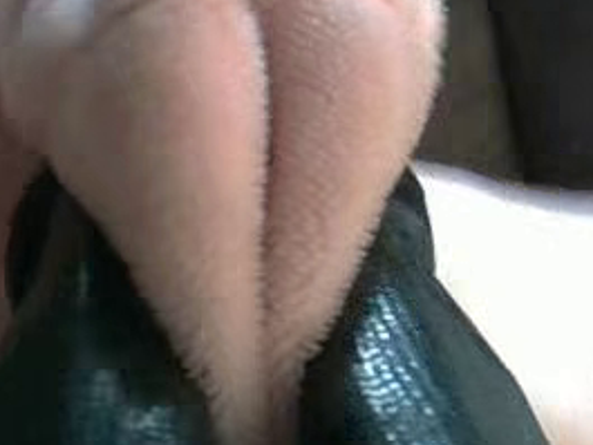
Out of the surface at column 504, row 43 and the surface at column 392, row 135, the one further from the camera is the surface at column 504, row 43.
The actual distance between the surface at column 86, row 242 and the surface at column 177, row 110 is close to eleven millimetres.
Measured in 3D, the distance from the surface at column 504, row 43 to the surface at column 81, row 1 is five hundred twenty-seven millimetres.
